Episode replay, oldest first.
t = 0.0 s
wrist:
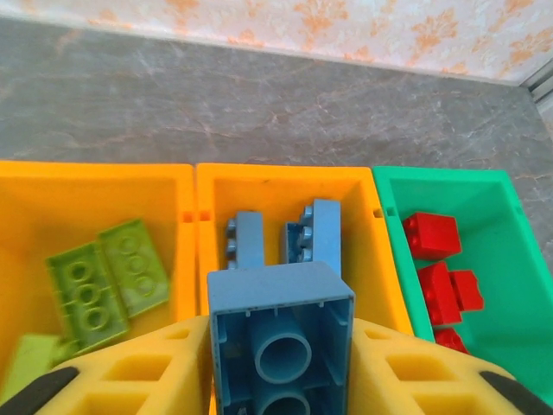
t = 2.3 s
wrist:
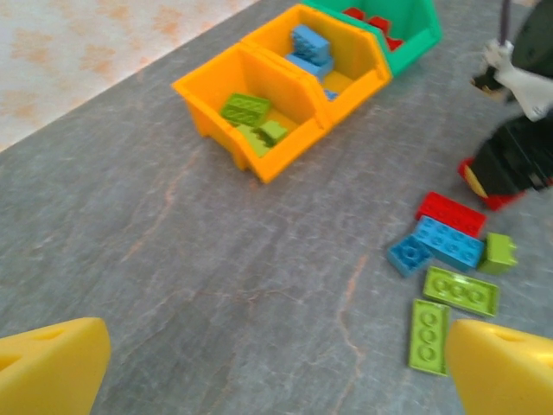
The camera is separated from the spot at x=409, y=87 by fifty centimetres.
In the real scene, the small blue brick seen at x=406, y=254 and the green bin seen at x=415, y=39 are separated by thirty-three centimetres, point to point.
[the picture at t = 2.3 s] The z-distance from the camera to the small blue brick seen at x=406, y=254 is thirty-six centimetres.
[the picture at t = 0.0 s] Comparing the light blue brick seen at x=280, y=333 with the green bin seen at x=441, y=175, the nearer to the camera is the light blue brick.
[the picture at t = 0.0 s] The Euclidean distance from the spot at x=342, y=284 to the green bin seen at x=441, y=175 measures twenty-one centimetres.
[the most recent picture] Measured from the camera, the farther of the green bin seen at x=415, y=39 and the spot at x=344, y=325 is the green bin seen at x=415, y=39.
